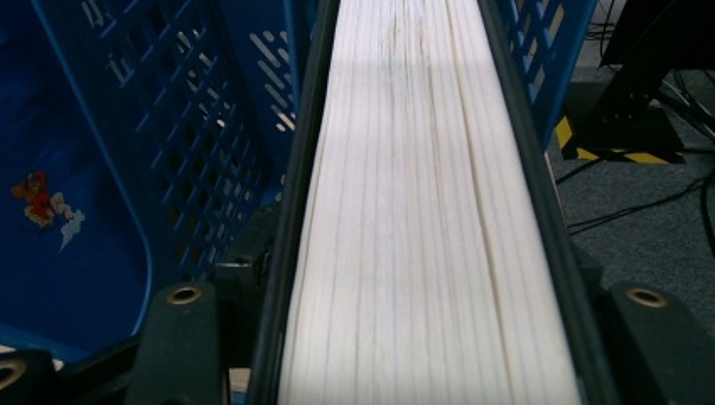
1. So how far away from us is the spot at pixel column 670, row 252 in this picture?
36.1 inches
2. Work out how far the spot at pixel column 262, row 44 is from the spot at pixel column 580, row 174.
43.1 inches
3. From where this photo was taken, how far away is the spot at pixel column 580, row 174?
41.7 inches
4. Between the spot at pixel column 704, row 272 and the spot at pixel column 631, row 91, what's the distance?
20.5 inches
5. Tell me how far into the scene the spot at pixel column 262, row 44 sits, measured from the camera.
9.1 inches
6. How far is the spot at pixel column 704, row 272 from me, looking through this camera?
34.8 inches
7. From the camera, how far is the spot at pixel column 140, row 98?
6.3 inches
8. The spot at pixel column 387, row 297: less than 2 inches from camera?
nope
